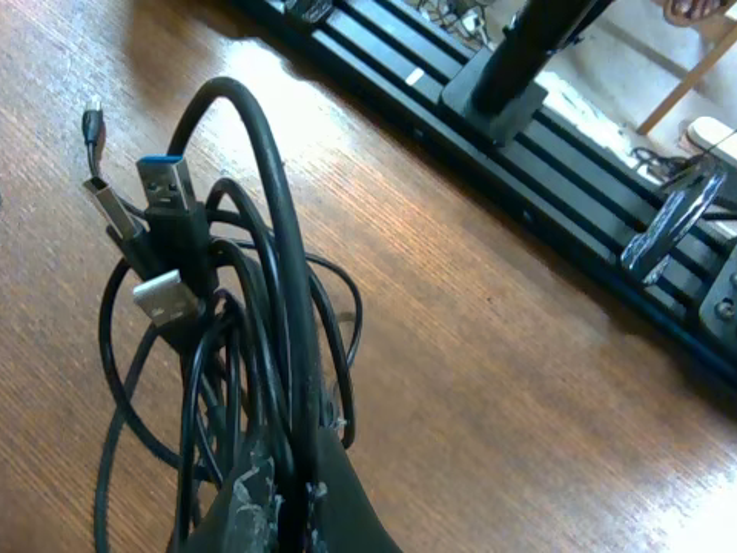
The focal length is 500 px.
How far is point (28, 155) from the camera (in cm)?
26.4
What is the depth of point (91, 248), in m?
0.252
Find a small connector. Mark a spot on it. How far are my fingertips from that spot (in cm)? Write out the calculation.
Where the fingertips would meet: at (301, 454), depth ≈ 9.5 cm
Small connector: at (168, 301), depth ≈ 13.1 cm
Forward = object depth - fingertip depth = 13.1 - 9.5 = 3.6 cm
Right of the fingertips ≈ -3.5 cm
Down from the fingertips ≈ -2.7 cm
Distance = √(forward² + right² + down²) = √(3.6² + (-3.5)² + (-2.7)²) = 5.7 cm
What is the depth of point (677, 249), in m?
0.266
